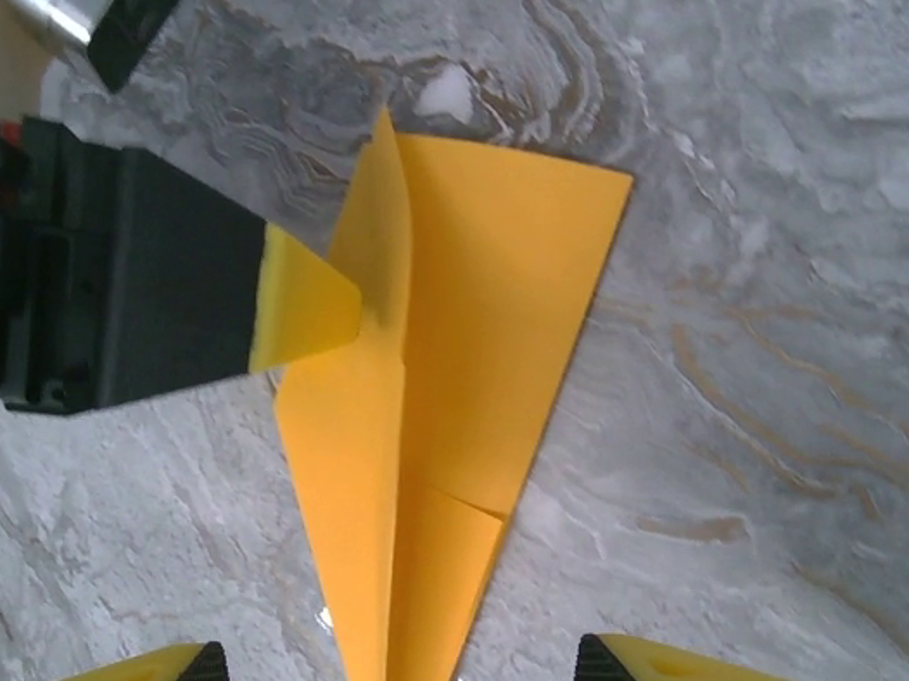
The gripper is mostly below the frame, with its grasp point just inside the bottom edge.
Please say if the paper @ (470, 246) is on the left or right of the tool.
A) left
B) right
B
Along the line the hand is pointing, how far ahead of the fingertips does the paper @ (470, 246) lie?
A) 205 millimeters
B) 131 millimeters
B
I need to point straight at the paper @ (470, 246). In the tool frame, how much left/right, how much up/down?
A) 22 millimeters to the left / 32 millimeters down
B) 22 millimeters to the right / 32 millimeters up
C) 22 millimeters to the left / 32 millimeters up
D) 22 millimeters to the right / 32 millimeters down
B
